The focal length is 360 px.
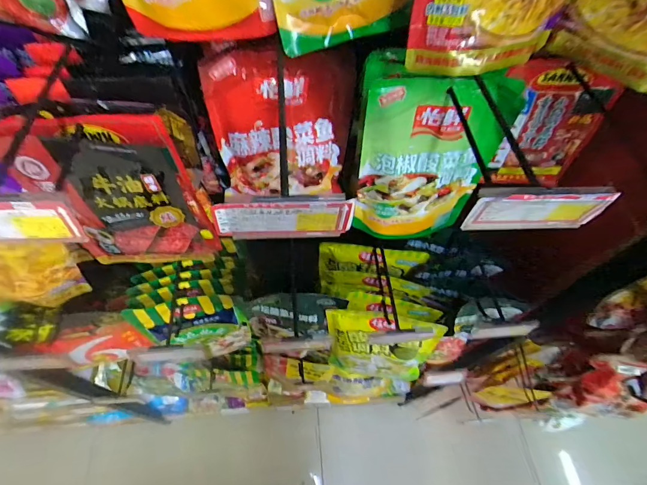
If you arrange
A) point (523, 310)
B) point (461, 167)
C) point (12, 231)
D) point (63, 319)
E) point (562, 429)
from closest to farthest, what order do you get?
point (12, 231) < point (461, 167) < point (63, 319) < point (523, 310) < point (562, 429)

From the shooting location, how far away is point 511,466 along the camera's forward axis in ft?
4.533

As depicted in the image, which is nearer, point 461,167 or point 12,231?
point 12,231

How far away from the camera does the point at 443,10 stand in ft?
1.019

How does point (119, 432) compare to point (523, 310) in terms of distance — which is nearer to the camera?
point (523, 310)

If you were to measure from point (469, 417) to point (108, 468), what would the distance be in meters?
1.246

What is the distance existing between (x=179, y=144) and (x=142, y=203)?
0.246ft

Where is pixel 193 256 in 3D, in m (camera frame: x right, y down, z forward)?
(-0.180, 0.019, 0.499)

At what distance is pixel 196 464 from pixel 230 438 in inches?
6.60

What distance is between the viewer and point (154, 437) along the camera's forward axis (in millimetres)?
1322

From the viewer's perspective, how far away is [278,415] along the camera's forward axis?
129.2 centimetres

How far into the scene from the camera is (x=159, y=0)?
0.337m

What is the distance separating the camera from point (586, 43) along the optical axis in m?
0.360

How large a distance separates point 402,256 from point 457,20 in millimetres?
431

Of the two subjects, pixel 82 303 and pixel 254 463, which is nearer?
pixel 82 303

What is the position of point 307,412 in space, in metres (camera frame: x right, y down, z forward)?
(-0.062, 0.645, 1.364)

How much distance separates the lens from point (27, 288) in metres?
0.450

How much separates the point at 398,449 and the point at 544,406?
2.825 ft

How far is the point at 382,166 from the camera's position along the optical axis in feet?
1.568

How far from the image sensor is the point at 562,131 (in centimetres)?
50.6

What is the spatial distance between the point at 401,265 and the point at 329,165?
275mm

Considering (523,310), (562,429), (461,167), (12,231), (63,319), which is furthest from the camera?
(562,429)

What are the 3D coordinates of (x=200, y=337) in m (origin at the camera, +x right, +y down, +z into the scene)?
(-0.233, 0.179, 0.681)
